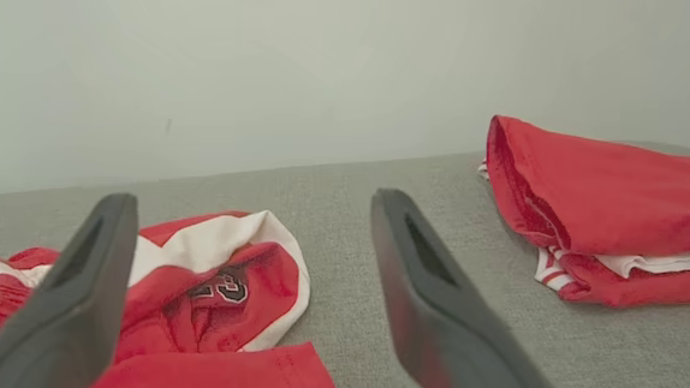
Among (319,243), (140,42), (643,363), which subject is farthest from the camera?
(140,42)

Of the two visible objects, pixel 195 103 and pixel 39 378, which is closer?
pixel 39 378

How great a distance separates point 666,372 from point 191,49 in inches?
19.75

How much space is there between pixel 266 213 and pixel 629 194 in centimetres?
21.1

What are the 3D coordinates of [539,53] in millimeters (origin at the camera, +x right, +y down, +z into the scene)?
(199, -146, 633)

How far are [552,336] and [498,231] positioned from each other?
98 mm

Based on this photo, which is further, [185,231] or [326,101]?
[326,101]

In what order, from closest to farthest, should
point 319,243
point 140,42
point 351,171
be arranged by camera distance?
1. point 319,243
2. point 351,171
3. point 140,42

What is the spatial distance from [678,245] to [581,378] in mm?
101

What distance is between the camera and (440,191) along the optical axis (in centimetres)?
44.4

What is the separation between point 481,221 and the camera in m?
0.401

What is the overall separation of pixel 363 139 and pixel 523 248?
31.5cm

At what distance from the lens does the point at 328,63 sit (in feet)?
2.040

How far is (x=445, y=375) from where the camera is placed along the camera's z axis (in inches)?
3.11

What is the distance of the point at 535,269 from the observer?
0.351 meters

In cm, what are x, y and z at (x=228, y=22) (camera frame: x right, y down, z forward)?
(-11.9, -17.8, 59.6)

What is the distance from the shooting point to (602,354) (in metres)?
0.293

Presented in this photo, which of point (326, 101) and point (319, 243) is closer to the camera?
point (319, 243)

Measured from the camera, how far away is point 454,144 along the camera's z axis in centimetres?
66.7

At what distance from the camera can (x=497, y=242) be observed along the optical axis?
378 mm

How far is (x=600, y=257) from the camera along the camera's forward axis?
1.089 ft

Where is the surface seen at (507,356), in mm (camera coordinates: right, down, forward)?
(21, 21, 78)

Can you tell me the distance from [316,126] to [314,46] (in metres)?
0.087
